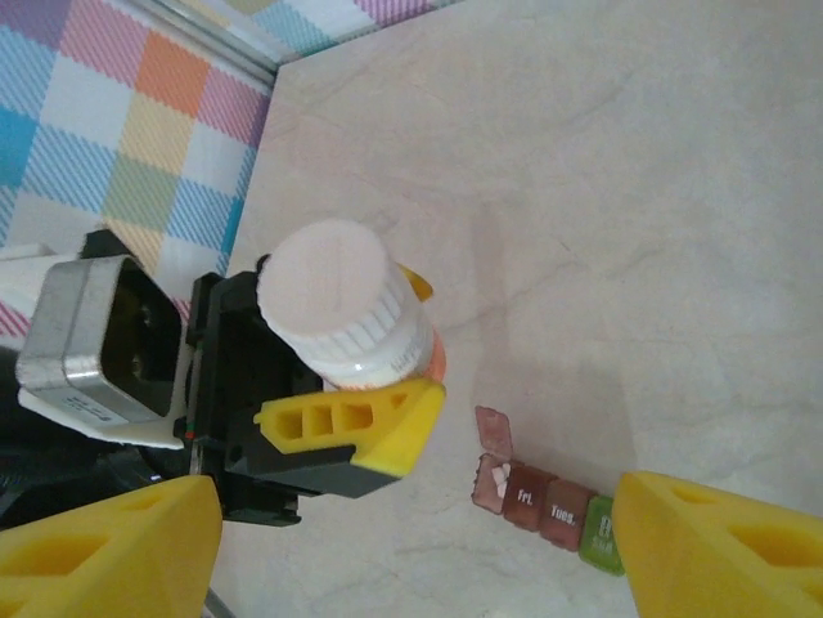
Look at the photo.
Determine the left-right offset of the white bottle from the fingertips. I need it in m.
I need to move sideways to line up with the white bottle, and the move is 0.019 m to the left.
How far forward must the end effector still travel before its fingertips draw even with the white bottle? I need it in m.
In the gripper's forward direction, the gap from the tips to the white bottle measures 0.058 m.
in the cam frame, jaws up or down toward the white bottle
To be aimed dead at the white bottle, I should move in my camera view up.
